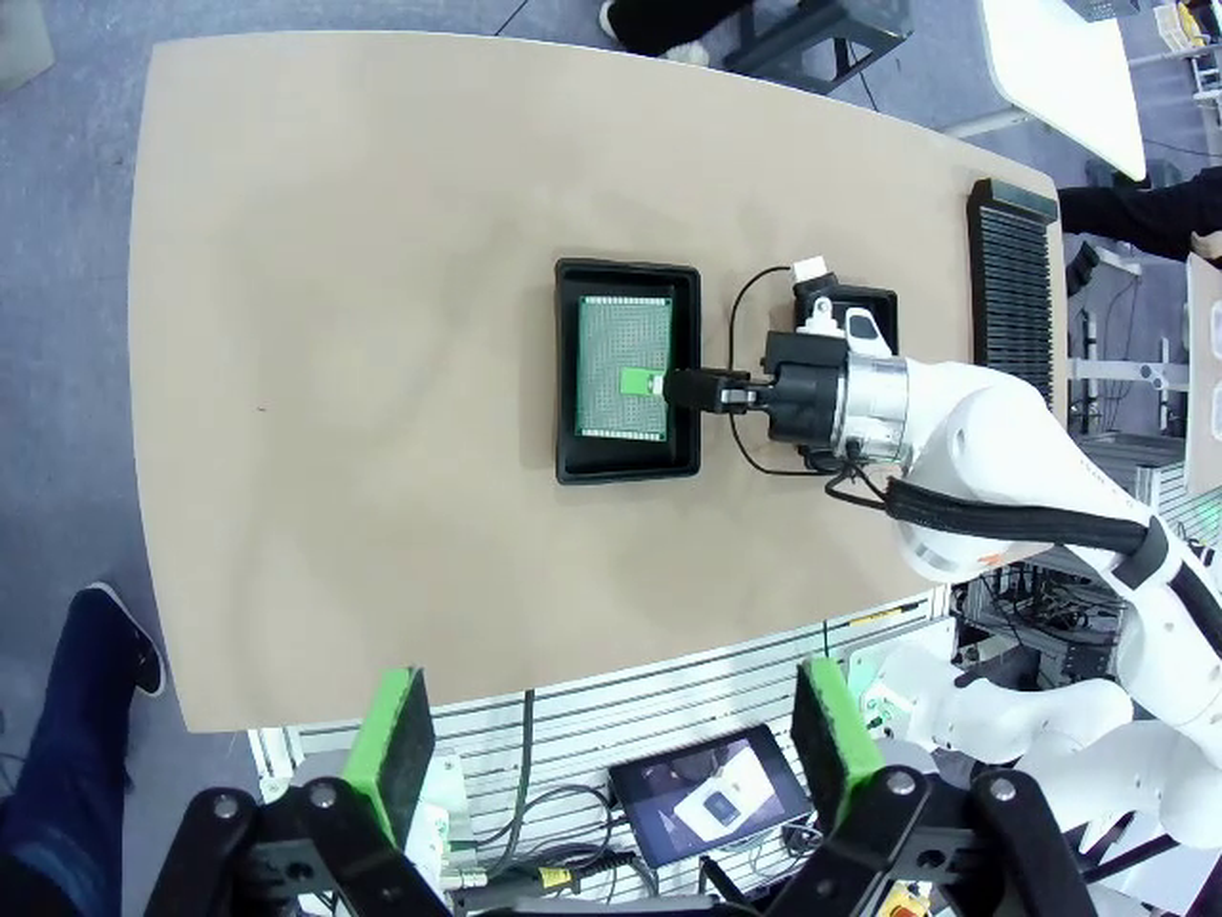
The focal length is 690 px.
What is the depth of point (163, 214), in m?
0.437
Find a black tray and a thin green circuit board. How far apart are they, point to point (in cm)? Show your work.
Black tray: pixel (587, 459), depth ≈ 61.2 cm
Thin green circuit board: pixel (621, 329), depth ≈ 60.4 cm
Gap across the image ≈ 11.9 cm
Depth gap = 61.2 - 60.4 = 0.8 cm
Straight-line distance = sqrt(gap across the image^2 + depth gap^2) = sqrt(11.9^2 + 0.8^2) = 11.9 cm
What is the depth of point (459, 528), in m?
0.574
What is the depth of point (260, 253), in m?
0.476
